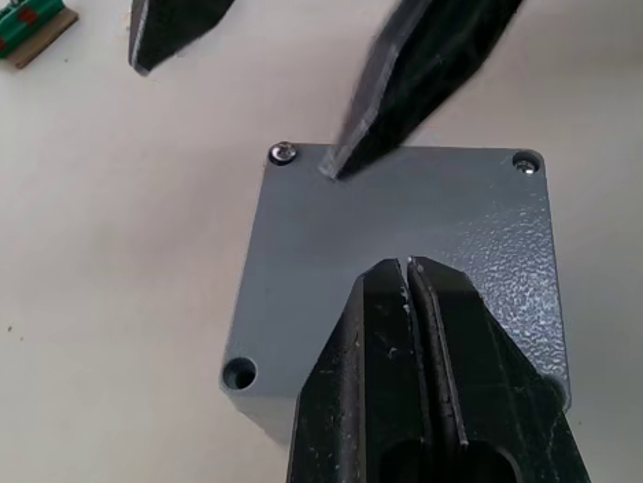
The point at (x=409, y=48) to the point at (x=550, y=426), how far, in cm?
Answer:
around 7.9 centimetres
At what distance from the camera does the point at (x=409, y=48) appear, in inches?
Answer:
around 4.3 inches
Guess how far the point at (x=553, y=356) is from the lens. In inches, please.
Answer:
around 4.2 inches
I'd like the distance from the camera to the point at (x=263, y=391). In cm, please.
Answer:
around 11.8 centimetres
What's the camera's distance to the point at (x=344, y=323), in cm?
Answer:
around 8.0 centimetres
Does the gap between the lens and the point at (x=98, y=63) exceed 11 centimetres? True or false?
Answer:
true
